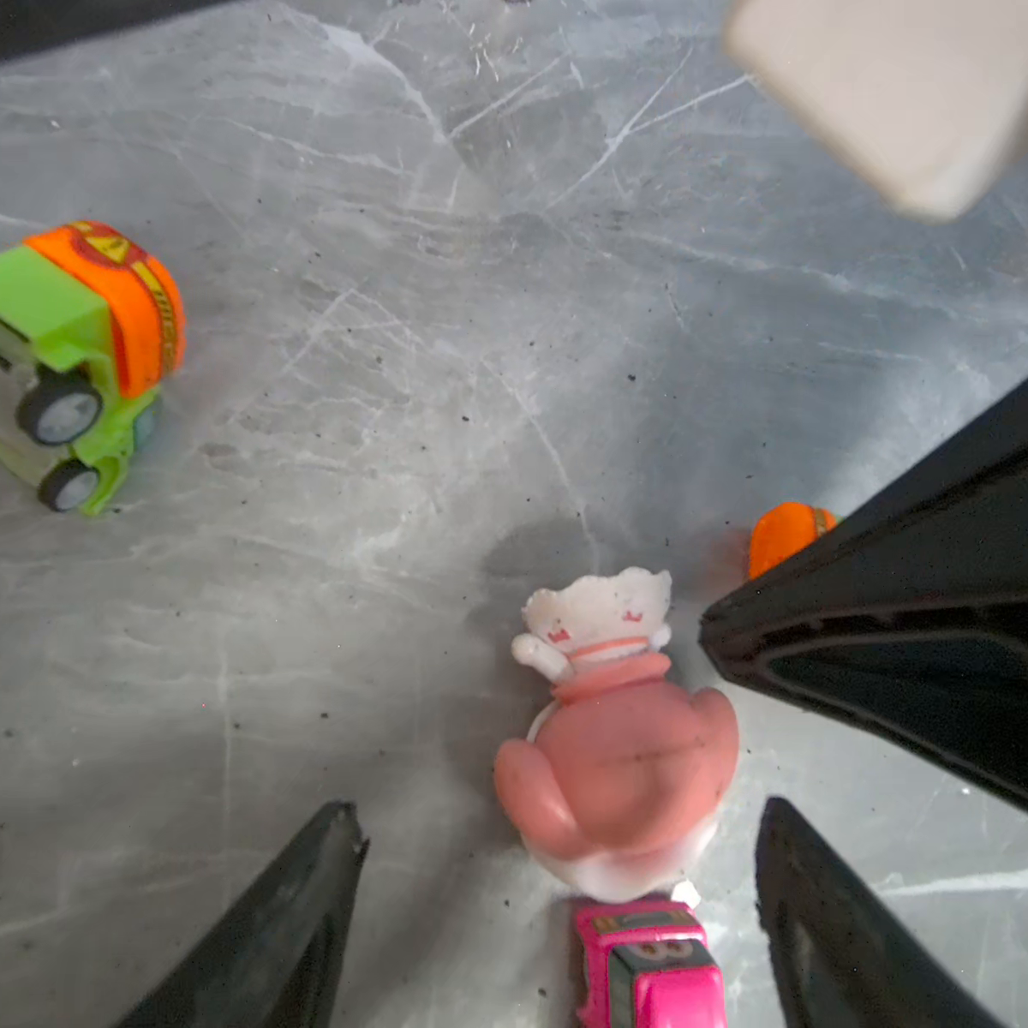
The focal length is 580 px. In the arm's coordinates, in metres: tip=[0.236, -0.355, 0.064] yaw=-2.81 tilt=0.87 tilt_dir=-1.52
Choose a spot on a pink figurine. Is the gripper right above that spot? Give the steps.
Pink figurine: pixel (614, 783)
Spot straight below the gripper: (509, 816)
Error right in the image ~ 0.019 m
Error up in the image ~ 0.006 m
Image right, in the arm's axes = (cos(yaw), sin(yaw)) = (cos(-2.81), sin(-2.81)) = (-0.946, -0.326)
Image up, in the arm's axes = (-sin(yaw), cos(yaw)) = (0.326, -0.946)
Move = error right * image right + error up * image up = 0.019 * (-0.946, -0.326) + 0.006 * (0.326, -0.946) = (-0.016, -0.012) m
Target = tip + move = (0.236, -0.355) + (-0.016, -0.012) = (0.220, -0.367) m
Distance to move = sqrt((-0.016)**2 + (-0.012)**2) = 0.02000 m
Lined up (within 0.02 m)? 0.02000 >= 0.02, so no
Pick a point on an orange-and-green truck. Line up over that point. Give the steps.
Orange-and-green truck: pixel (55, 319)
Spot straight below the gripper: (509, 816)
Error right in the image ~ -0.088 m
Error up in the image ~ 0.079 m
Image right, in the arm's axes = (cos(yaw), sin(yaw)) = (cos(-2.81), sin(-2.81)) = (-0.946, -0.326)
Image up, in the arm's axes = (-sin(yaw), cos(yaw)) = (0.326, -0.946)
Move = error right * image right + error up * image up = -0.088 * (-0.946, -0.326) + 0.079 * (0.326, -0.946) = (0.109, -0.046) m
Target = tip + move = (0.236, -0.355) + (0.109, -0.046) = (0.345, -0.401) m
Distance to move = sqrt(0.109**2 + (-0.046)**2) = 0.118 m
Lined up already (within 0.02 m)? 0.118 >= 0.02, so no
